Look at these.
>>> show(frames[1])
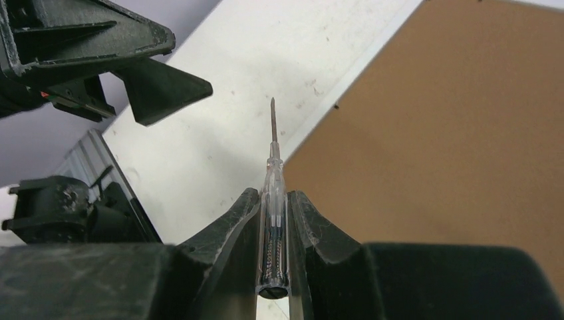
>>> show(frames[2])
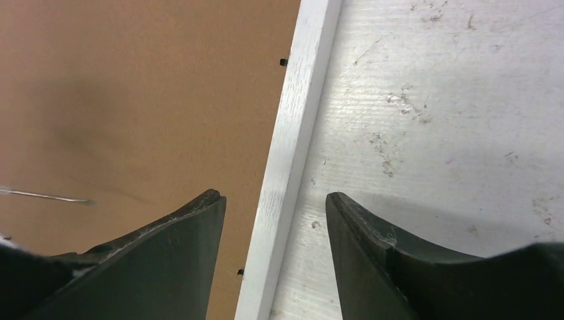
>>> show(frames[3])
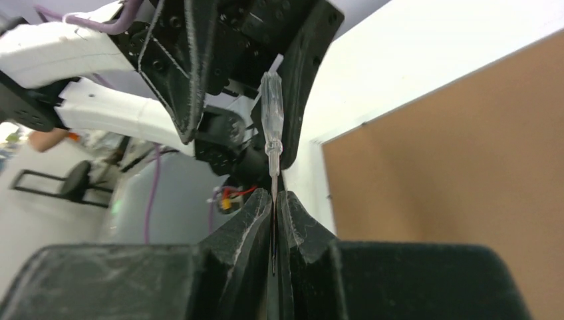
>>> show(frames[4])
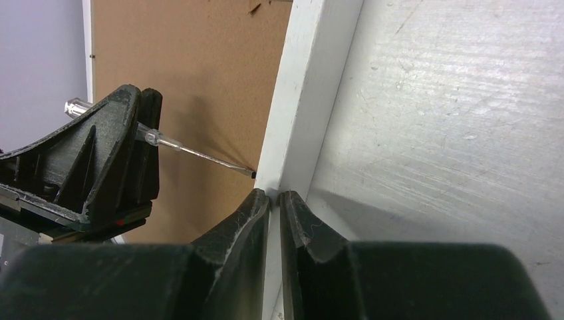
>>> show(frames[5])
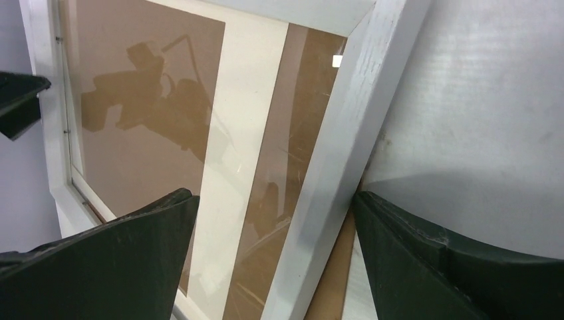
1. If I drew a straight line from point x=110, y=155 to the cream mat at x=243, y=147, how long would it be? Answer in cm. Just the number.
21.6
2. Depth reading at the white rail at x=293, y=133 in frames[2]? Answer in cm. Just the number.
19.7
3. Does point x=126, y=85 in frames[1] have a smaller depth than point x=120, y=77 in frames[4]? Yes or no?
yes
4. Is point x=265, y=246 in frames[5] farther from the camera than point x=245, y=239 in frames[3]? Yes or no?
yes
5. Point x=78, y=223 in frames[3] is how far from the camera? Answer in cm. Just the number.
218.7
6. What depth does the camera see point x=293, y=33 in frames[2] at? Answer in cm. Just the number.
19.5
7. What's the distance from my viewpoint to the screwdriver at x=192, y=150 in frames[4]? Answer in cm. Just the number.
21.8
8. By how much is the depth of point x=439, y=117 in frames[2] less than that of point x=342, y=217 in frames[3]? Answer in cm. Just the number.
18.8
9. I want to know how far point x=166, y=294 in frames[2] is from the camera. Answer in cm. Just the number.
7.4
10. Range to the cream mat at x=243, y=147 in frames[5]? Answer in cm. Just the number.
19.6
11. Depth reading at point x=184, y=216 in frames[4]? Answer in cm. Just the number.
26.2
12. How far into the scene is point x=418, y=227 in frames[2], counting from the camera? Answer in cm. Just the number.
18.0
